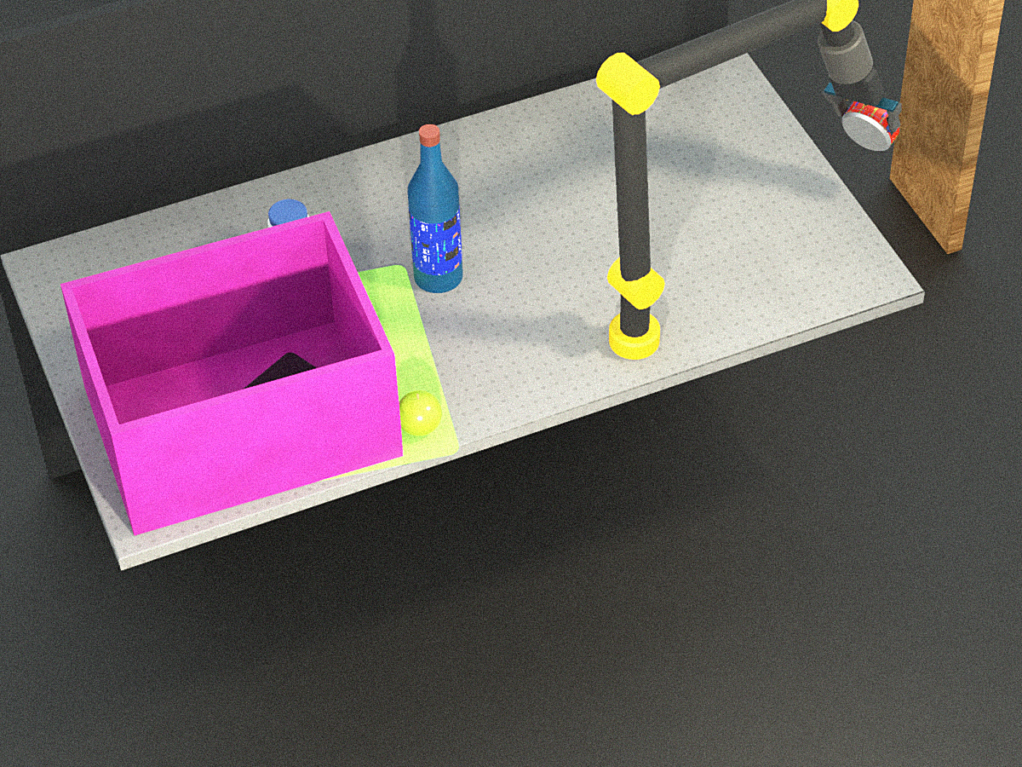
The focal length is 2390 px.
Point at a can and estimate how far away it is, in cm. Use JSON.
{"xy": [868, 126], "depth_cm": 360.0}
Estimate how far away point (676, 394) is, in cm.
432.3
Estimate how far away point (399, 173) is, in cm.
383.9
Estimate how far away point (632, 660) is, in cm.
394.1
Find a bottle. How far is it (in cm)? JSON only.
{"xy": [434, 219], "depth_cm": 354.2}
